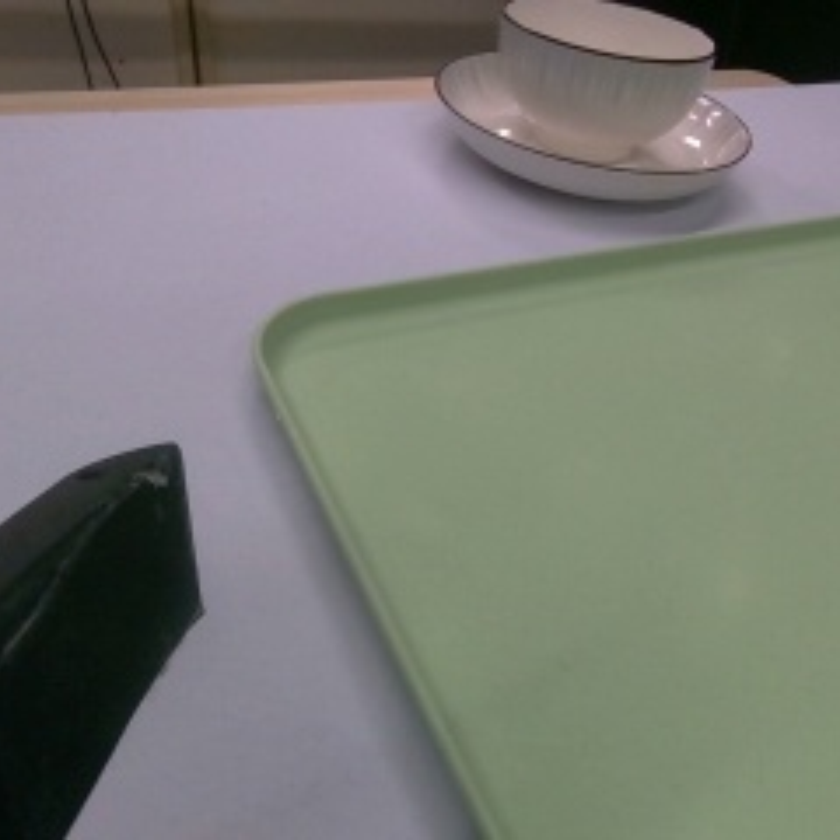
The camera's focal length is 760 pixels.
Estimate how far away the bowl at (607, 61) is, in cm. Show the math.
Actual size: about 9.7 cm
Opposite edges: (504, 66), (694, 97)
Apparent size = sqrt((694 - 504)^2 + (97 - 66)^2) = 193 px
Depth = focal length * actual size / apparent size = 760 * 9.7 / 193 = 38.2 cm
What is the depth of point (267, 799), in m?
0.154
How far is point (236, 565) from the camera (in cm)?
19.6
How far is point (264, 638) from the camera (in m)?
0.181
